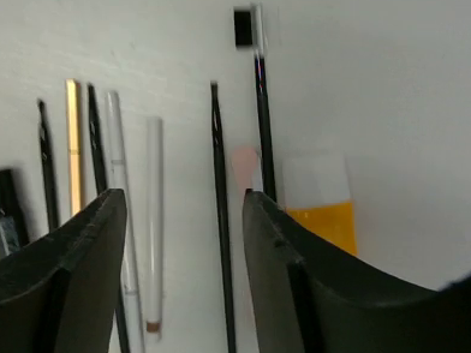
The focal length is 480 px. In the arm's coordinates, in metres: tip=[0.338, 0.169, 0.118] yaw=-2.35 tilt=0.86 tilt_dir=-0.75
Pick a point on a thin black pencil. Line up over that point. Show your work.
Thin black pencil: at (219, 160)
Where the gripper would land: (193, 171)
Gap right in the image ≈ 0.014 m
Gap up in the image ≈ 0.007 m
Image right, in the arm's axes = (cos(yaw), sin(yaw)) = (cos(-2.35), sin(-2.35)) = (-0.703, -0.711)
Image up, in the arm's axes = (-sin(yaw), cos(yaw)) = (0.711, -0.703)
Move = gap right · image right + gap up · image up = 0.014 · (-0.703, -0.711) + 0.007 · (0.711, -0.703) = (-0.005, -0.015) m
Target = tip + move = (0.338, 0.169) + (-0.005, -0.015) = (0.333, 0.154) m
Distance to move = √((-0.005)² + (-0.015)²) = 0.016 m
Already lined up (within 0.02 m)? 0.016 < 0.02, so yes
